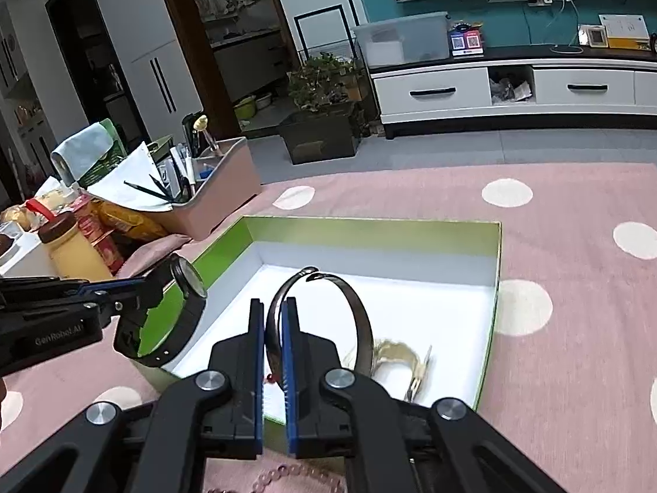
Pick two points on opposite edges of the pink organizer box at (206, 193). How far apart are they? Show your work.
Real size ≈ 19.1 cm
Endpoints: (165, 228), (251, 156)
Apparent size = sqrt((251 - 165)^2 + (228 - 156)^2) = 112 px
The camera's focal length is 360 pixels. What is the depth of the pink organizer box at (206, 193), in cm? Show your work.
Depth = focal length * real size / apparent size = 360 * 19.1 / 112 = 61.4 cm
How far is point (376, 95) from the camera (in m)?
1.76
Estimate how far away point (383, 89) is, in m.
1.70
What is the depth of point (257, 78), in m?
3.48
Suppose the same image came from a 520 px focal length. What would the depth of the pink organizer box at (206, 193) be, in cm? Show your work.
Depth = focal length * real size / apparent size = 520 * 19.1 / 112 = 88.7 cm
